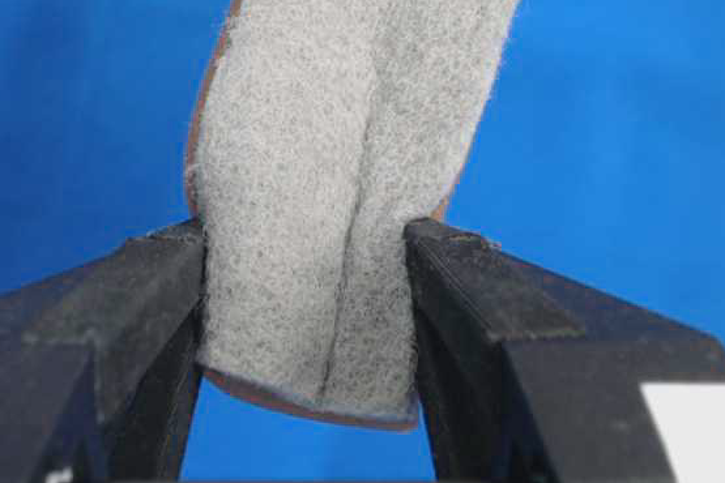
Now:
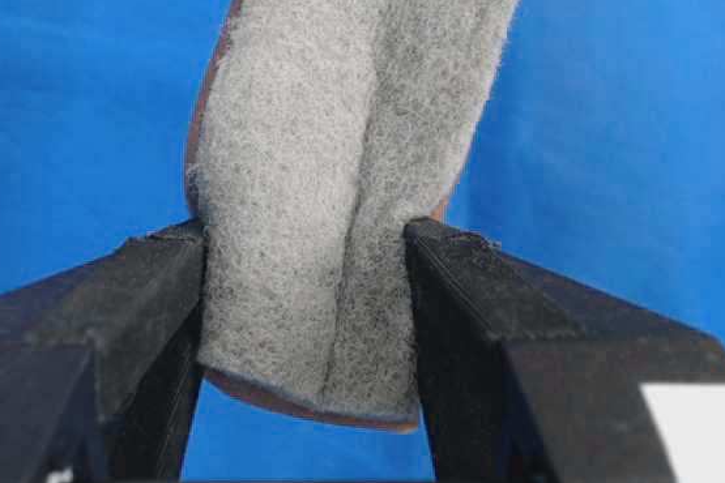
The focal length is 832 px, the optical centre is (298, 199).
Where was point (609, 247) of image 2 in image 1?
out of view
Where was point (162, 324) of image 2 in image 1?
on the gripper
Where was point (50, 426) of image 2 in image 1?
on the gripper
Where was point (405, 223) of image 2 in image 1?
moved
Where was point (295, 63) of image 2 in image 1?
moved
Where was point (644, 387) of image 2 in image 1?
on the gripper
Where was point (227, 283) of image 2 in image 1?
moved
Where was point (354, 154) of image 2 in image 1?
moved
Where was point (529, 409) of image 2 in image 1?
on the gripper
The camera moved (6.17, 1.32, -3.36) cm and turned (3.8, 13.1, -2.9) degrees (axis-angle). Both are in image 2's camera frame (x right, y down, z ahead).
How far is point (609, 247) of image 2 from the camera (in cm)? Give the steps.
Same point in image 1: out of view, so can't triangulate
Depth by eye: about 34.1 cm
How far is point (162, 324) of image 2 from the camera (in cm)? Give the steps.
Same point in image 1: it moves with the camera, so can't triangulate
Depth by eye: about 11.4 cm
